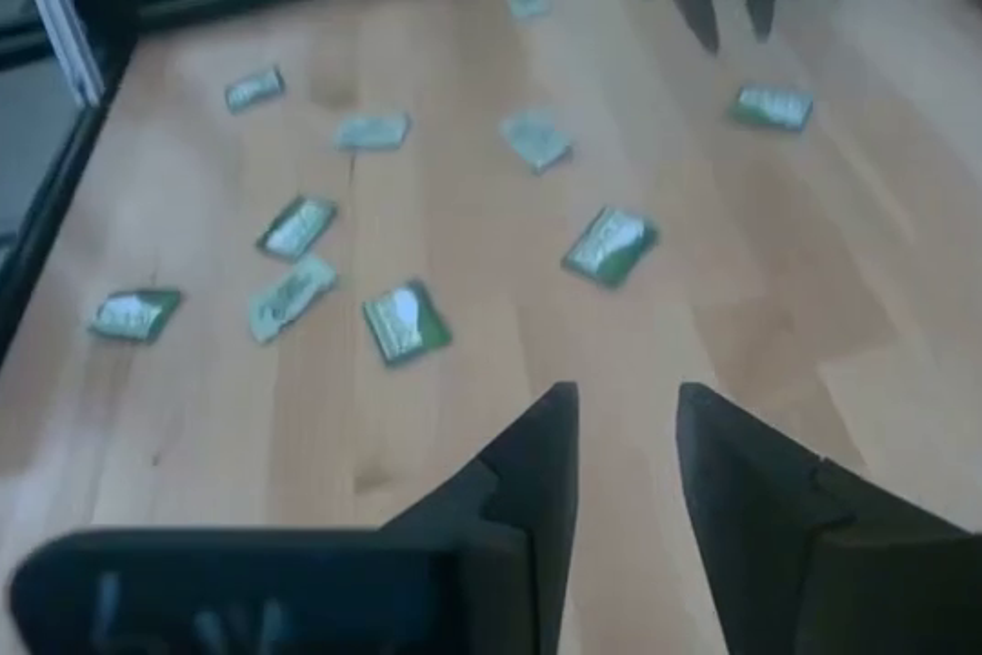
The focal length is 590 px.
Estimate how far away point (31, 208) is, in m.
0.45
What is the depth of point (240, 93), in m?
0.51
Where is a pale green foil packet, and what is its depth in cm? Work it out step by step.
Pixel: (406, 321)
Opposite edges: (375, 338), (436, 309)
Apparent span = √((436 - 375)² + (338 - 309)²) = 68 px
Physical span ≈ 3.8 cm
Distance from the camera = focal length · physical span / apparent span = 590 · 3.8 / 68 = 33.0 cm
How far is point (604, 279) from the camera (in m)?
0.34
